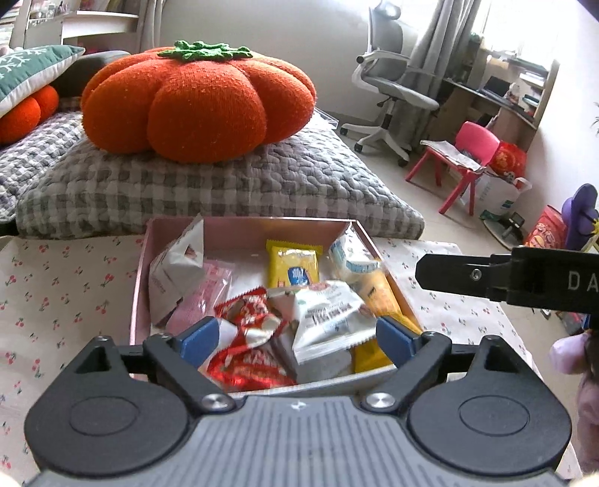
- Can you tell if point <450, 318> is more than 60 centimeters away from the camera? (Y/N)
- N.
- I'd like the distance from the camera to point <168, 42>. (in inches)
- Estimated at 55.8 inches.
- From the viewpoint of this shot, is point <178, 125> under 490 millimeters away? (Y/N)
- Y.
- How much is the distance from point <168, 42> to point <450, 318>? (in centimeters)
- The distance is about 217.5 centimeters.
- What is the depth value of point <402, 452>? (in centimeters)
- Close to 4.0 centimeters.
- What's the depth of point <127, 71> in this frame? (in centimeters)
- About 25.4 centimeters.
